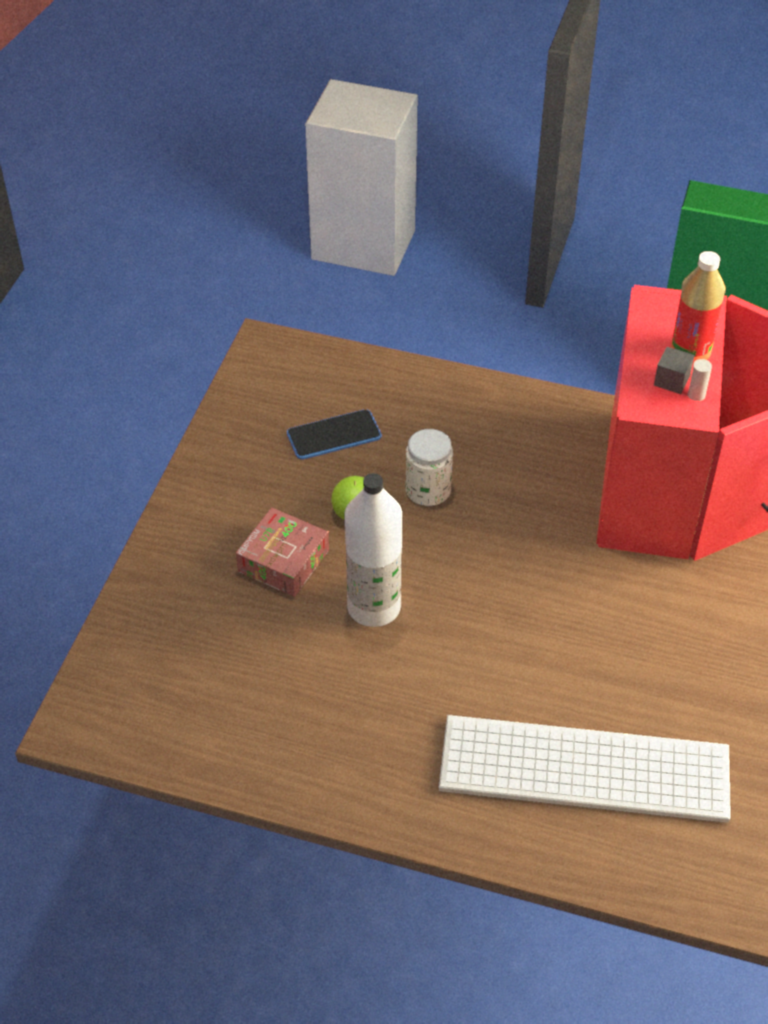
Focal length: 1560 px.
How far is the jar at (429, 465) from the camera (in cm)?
277.1
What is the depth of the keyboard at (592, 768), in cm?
233.7
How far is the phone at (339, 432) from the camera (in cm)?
286.6
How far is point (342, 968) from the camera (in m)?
3.12
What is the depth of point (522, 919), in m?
3.18
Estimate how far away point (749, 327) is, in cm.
262.2
